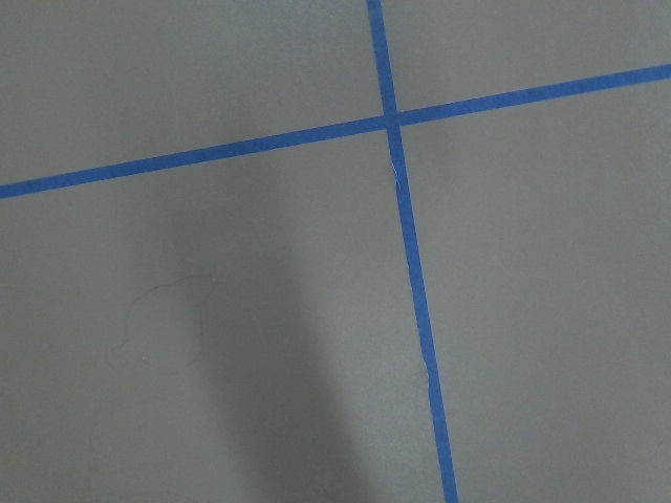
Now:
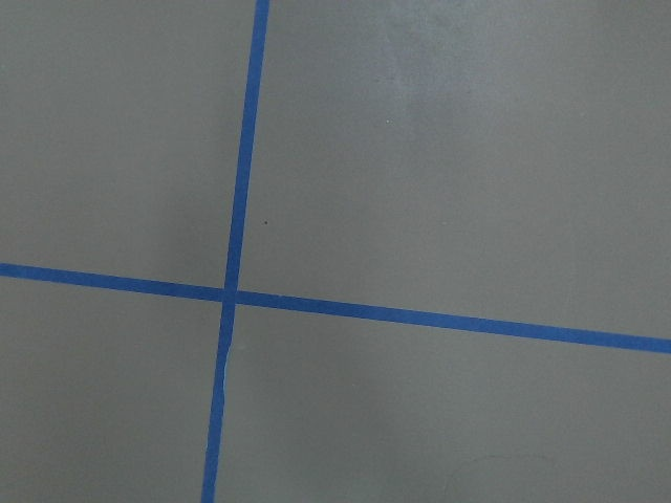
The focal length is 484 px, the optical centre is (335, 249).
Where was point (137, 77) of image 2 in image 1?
out of view
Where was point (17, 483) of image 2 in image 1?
out of view
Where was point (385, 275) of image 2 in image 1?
[17, 153]
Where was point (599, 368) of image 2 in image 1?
[228, 181]
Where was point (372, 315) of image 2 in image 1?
[18, 193]
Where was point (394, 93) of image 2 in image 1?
out of view
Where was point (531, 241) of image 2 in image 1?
[132, 83]
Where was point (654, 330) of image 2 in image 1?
[265, 132]
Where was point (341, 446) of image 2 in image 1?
[29, 320]
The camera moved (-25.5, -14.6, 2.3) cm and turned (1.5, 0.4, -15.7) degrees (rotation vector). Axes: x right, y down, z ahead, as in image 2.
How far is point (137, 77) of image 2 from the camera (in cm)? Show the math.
Match in image 1: out of view, so can't triangulate
Depth by eye: about 35.3 cm
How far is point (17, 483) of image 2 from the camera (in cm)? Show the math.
Match in image 1: out of view, so can't triangulate
Depth by eye: about 36.6 cm
